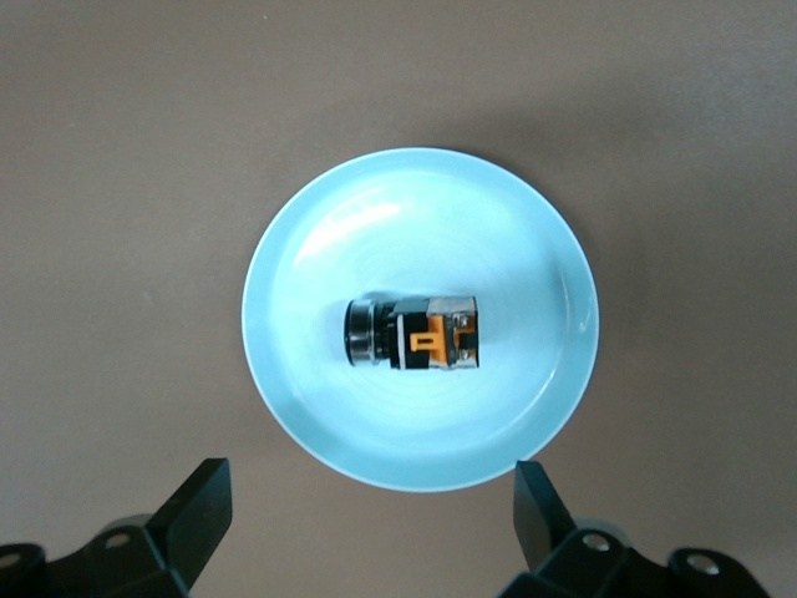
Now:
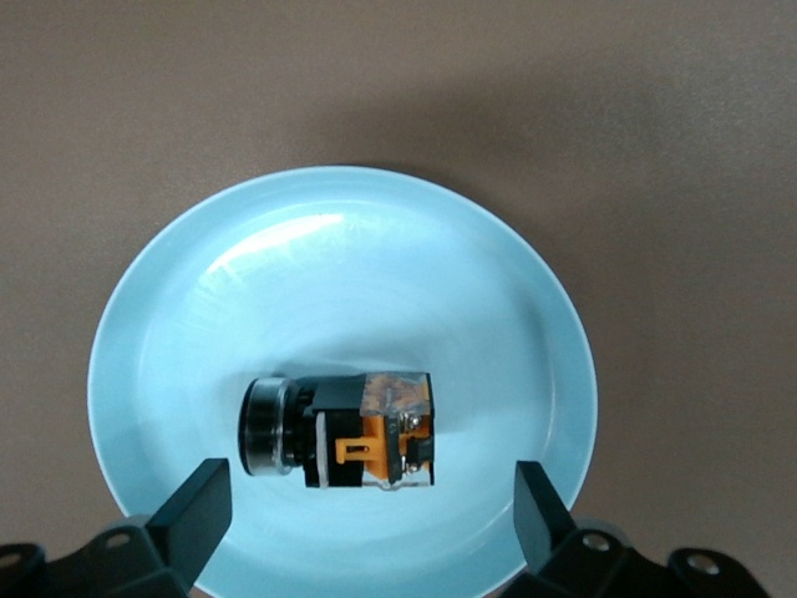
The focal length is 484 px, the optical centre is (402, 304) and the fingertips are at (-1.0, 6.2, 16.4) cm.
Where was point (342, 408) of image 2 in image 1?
[414, 312]
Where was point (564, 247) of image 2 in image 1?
[590, 215]
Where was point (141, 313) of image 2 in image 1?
[275, 258]
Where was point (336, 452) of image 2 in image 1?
[411, 343]
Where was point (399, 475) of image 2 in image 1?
[454, 360]
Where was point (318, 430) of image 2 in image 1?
[398, 327]
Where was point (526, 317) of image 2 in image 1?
[549, 262]
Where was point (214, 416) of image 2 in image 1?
[322, 333]
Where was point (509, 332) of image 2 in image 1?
[537, 273]
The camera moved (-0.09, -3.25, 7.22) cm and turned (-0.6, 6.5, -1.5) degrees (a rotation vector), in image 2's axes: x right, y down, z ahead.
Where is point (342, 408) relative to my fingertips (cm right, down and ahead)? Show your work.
In image 1: (414, 312)
Lens distortion: small
Without the rotation = (414, 312) rotated by (0.6, -6.5, 1.5) degrees = (359, 307)
Parallax in y = 307 - 408 = -101 px
Pixels from centre = 307 - 304 = 3 px
Depth = (focal length · move down - pixels from centre · move ahead) / parallax = (484 · (-3.25) - 3 · 7.22) / (-101) = (-1573 - 21.66) / (-101) = -1594.66 / (-101) = 15.8 cm
Right of the camera = (x - centre x) · depth / focal length = (342 - 402) · 15.8 / 484 = -2.0 cm
Down from the camera = (y - centre y) · depth / focal length = (408 - 304) · 15.8 / 484 = 3.4 cm
Offset = (right, down, depth) - fingertips = (-2.0, 3.4, 15.8) - (-1.0, 6.2, 16.4) = (-1.0, -2.8, -0.6) cm
Between the fingers? no
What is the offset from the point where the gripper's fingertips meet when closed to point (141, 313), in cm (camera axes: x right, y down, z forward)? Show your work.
In image 1: (275, 258)
Lens distortion: small
Without the rotation = (275, 258) rotated by (0.6, -6.5, 1.5) degrees = (215, 247)
Parallax in x = 215 - 141 = 74 px
Pixels from centre = 215 - 402 = -187 px
Depth = (focal length · move right - pixels from centre · move ahead) / parallax = (484 · (-0.09) - (-187) · 7.22) / 74 = (-43.56 - (-1350.14)) / 74 = 1306.58 / 74 = 17.7 cm
Right of the camera = (x - centre x) · depth / focal length = (141 - 402) · 17.7 / 484 = -9.5 cm
Down from the camera = (y - centre y) · depth / focal length = (313 - 304) · 17.7 / 484 = 0.3 cm
Offset = (right, down, depth) - fingertips = (-9.5, 0.3, 17.7) - (-1.0, 6.2, 16.4) = (-8.5, -5.9, 1.3) cm
Between the fingers? no
